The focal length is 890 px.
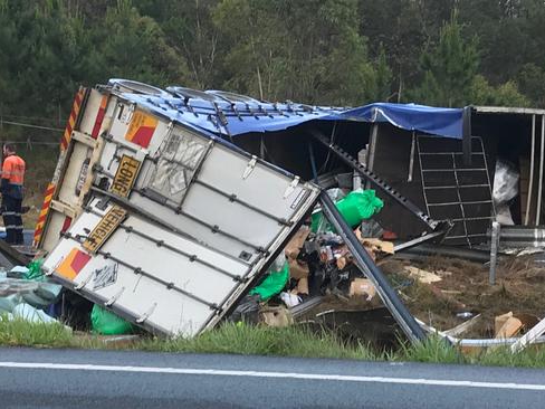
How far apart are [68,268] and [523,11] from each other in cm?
5187

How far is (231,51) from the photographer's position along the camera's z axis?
3980 cm

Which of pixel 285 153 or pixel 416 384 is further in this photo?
pixel 285 153

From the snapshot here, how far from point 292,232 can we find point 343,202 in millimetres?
3025

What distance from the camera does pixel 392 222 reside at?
43.6 feet

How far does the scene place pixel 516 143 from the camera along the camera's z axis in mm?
16318

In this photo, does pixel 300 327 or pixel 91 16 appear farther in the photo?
pixel 91 16

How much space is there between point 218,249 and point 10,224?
7360mm

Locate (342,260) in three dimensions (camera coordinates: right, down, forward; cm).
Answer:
(78, 63, 989)

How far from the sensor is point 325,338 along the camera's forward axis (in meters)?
6.92

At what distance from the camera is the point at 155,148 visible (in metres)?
9.53

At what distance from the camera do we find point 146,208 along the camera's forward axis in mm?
9153

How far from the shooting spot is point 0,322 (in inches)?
287

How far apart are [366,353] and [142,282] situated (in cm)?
259

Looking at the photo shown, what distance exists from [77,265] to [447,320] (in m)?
3.70

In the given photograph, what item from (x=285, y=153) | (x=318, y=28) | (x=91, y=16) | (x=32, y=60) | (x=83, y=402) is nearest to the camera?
(x=83, y=402)

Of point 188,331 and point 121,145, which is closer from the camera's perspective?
point 188,331

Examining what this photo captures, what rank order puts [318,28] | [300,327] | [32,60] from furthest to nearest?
[318,28] > [32,60] > [300,327]

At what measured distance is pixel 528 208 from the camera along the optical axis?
15.8 metres

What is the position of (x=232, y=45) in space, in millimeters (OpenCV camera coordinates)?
(-1837, -7378, 41108)

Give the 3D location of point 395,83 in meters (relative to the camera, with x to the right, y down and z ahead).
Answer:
(6.37, -6.26, 45.63)

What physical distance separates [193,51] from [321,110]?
28026 millimetres

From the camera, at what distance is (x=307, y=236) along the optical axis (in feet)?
33.4
